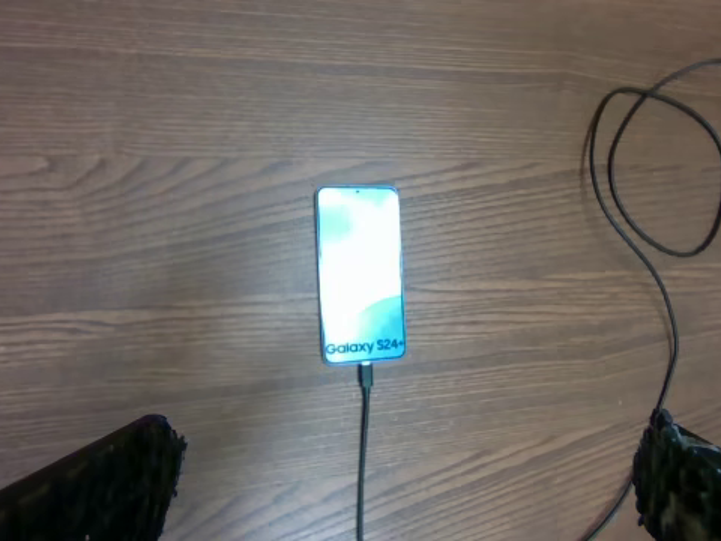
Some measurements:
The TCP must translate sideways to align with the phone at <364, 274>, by 45 millimetres to the left.
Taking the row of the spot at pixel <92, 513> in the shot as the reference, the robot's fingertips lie above it.
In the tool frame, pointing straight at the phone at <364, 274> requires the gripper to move down.
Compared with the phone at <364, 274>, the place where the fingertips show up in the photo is lower.
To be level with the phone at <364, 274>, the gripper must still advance 327 millimetres.
